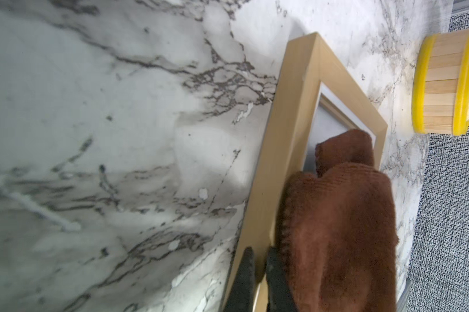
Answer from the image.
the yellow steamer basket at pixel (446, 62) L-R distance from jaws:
Right 30 centimeters
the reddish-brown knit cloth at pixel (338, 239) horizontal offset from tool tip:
Right 4 centimeters
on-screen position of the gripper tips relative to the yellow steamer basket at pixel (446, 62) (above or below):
Below
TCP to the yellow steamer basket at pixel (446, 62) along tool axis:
27 centimeters
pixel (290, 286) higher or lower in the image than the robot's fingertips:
Lower
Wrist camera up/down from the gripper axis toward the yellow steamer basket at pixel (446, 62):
Up
